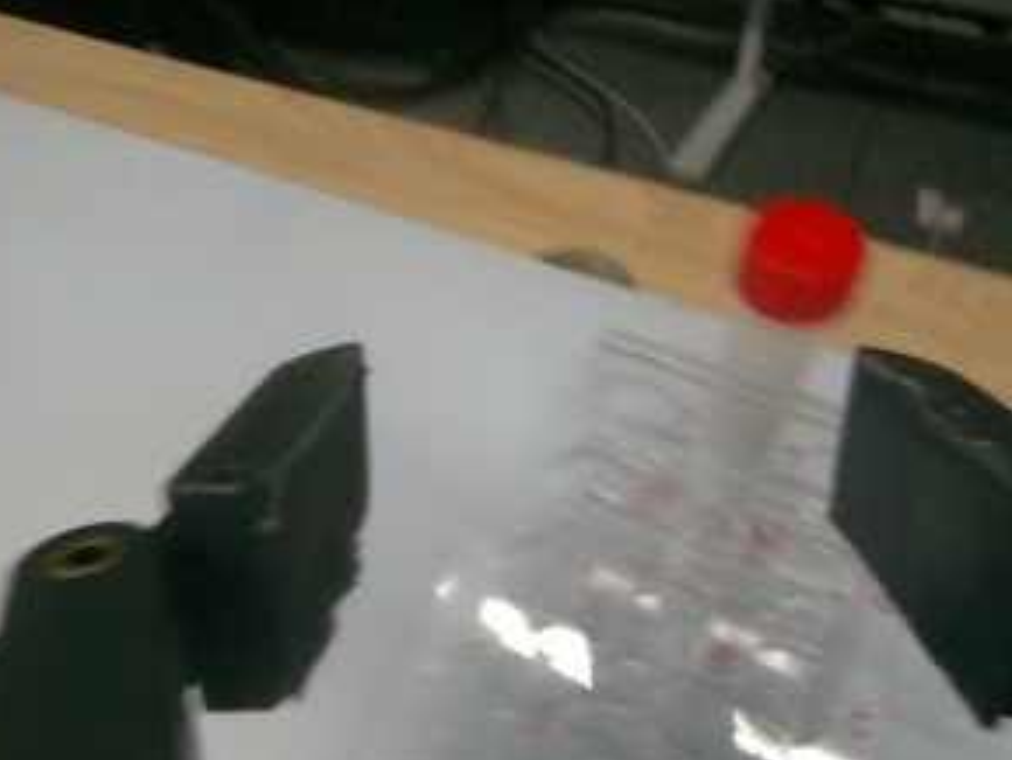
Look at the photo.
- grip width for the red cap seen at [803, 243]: 1.8 centimeters
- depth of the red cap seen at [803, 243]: 12.4 centimeters
